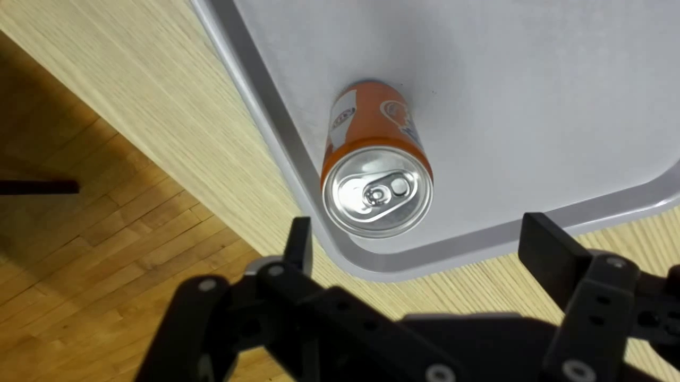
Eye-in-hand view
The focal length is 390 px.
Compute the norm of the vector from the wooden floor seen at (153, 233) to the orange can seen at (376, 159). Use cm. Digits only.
125.3
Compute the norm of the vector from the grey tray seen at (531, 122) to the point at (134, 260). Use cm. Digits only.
136.7
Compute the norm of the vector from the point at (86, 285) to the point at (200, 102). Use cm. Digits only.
142.5
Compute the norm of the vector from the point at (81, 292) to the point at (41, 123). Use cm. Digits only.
65.6
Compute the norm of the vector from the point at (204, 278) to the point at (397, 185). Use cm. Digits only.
10.5
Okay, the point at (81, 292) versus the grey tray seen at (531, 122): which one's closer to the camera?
grey tray seen at (531, 122)
